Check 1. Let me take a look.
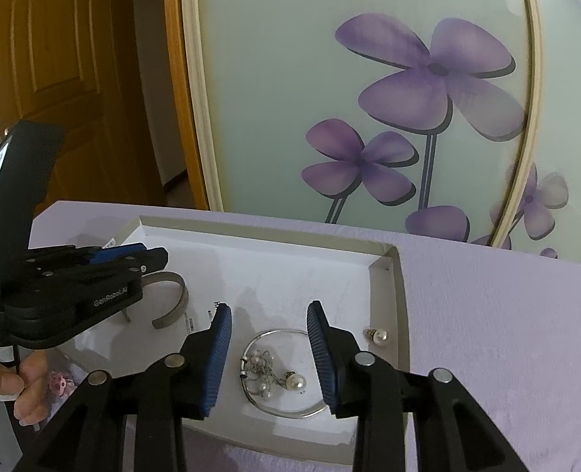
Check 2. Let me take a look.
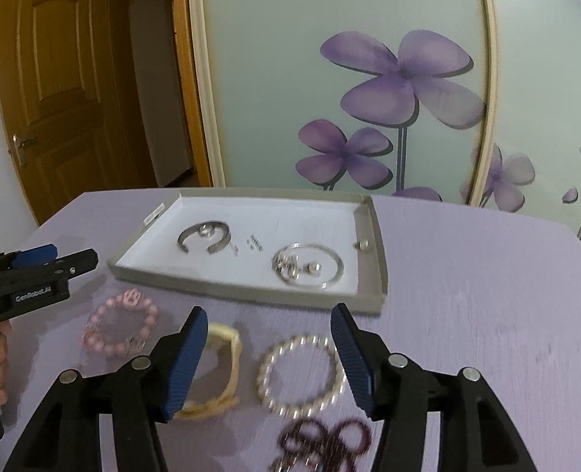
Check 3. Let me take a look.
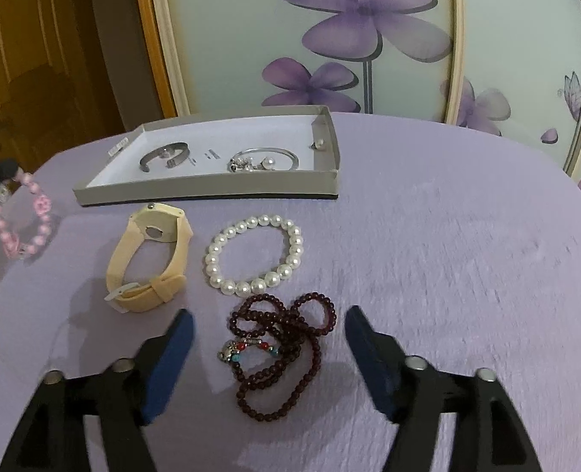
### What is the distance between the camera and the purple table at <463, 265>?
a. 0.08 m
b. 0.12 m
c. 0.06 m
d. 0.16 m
d.

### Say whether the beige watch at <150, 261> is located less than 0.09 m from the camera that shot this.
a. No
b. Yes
a.

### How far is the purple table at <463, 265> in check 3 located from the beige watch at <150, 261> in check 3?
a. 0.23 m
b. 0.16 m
a.

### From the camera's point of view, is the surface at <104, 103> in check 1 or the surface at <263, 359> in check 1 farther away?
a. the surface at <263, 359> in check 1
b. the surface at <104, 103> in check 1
b.

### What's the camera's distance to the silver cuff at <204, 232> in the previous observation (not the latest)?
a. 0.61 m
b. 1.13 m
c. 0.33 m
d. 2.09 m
c.

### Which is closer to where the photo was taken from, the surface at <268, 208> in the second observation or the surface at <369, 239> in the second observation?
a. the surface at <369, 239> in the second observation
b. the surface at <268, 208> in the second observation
a.

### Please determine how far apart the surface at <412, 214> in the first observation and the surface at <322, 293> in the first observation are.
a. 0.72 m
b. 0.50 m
b.

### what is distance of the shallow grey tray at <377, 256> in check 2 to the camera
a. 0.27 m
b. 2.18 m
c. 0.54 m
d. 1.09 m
a.

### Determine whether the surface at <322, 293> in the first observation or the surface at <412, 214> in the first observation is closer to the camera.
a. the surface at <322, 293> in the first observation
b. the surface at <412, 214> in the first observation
a.

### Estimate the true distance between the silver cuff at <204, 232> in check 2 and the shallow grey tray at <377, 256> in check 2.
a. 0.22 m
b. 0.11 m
a.

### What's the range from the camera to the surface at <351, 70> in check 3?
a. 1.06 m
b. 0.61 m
b.

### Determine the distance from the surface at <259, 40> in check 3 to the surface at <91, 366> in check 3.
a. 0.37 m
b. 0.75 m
b.

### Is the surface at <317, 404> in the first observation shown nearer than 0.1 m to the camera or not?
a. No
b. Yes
a.

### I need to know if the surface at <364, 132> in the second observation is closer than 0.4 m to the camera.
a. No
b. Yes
a.

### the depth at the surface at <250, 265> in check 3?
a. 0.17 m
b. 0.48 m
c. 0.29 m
a.

